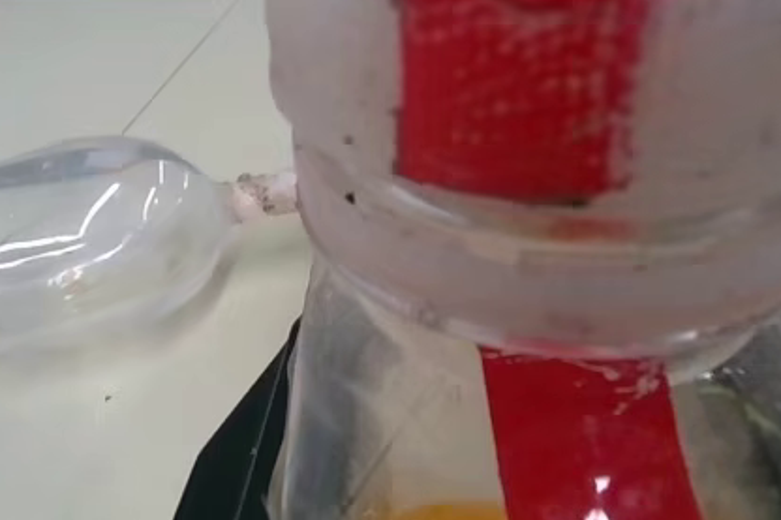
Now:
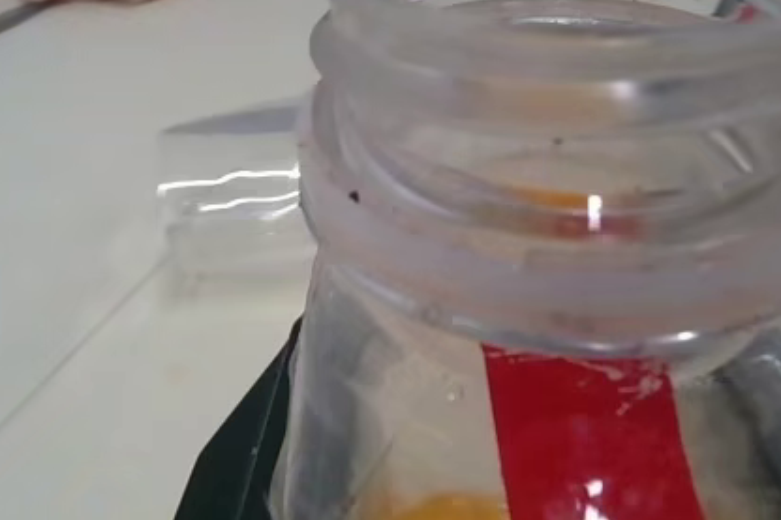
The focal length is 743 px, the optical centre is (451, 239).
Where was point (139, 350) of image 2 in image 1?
out of view
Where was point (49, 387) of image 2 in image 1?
out of view
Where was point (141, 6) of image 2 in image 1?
out of view
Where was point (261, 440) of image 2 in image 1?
on the gripper
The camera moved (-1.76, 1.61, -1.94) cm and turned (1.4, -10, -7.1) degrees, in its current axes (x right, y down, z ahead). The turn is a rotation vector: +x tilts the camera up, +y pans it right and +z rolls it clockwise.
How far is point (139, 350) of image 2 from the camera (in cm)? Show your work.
Same point in image 1: out of view, so can't triangulate
Depth ≈ 26.6 cm
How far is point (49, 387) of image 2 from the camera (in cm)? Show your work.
Same point in image 1: out of view, so can't triangulate
Depth ≈ 25.5 cm
